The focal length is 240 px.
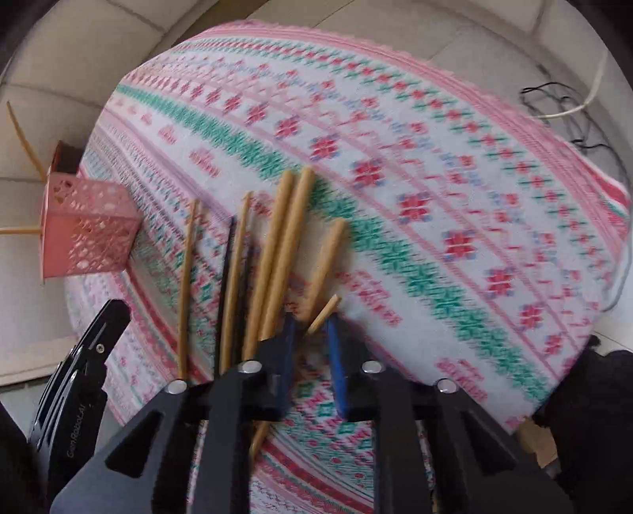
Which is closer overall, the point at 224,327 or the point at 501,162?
the point at 501,162

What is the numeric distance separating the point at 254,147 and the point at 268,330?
0.365 ft

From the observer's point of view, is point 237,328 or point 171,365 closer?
point 237,328

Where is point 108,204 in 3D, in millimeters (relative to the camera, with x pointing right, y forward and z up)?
(-177, 153, 50)

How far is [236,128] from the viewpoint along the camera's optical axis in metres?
0.15

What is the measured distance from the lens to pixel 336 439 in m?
0.13

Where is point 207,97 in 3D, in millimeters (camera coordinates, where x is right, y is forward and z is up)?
(-88, 157, 137)

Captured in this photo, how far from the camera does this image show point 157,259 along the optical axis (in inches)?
6.95

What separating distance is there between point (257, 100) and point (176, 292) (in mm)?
155

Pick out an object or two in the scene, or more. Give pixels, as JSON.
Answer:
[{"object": "basket", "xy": [87, 229]}]

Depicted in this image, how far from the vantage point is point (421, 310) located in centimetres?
11.1

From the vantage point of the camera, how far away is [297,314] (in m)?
0.13

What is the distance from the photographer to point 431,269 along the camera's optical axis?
0.11 m

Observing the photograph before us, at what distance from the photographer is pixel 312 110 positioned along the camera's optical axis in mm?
127

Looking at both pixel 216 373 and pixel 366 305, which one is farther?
pixel 216 373

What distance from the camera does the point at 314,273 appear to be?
0.421 ft

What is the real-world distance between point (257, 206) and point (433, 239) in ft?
0.33

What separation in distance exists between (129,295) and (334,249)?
220 millimetres
